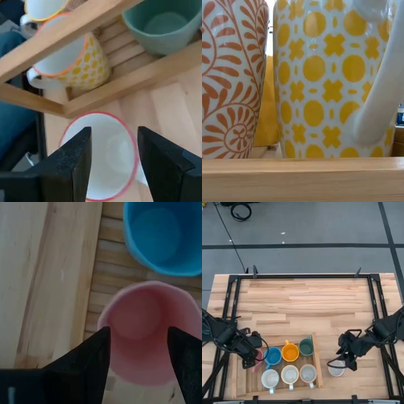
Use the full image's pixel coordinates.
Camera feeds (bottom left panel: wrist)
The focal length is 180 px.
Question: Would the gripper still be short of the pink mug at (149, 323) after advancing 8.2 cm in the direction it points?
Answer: yes

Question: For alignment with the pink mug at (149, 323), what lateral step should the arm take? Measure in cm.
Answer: 2 cm to the right

